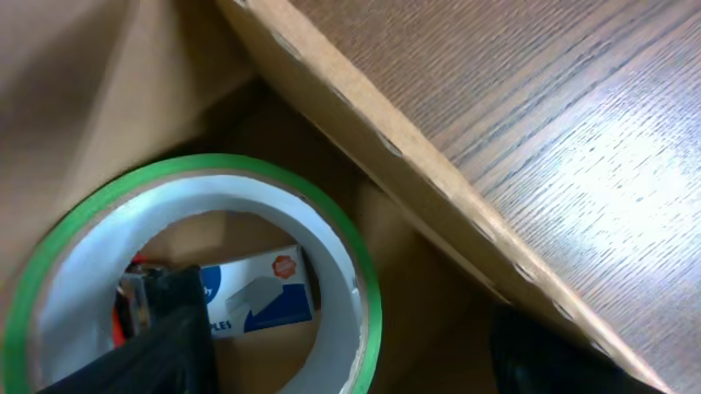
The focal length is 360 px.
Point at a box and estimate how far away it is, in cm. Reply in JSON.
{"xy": [256, 286], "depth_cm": 12.8}
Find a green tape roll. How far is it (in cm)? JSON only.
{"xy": [157, 173], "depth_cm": 9.5}
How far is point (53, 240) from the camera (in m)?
0.089
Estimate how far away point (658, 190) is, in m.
0.167
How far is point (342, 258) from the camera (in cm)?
10.4
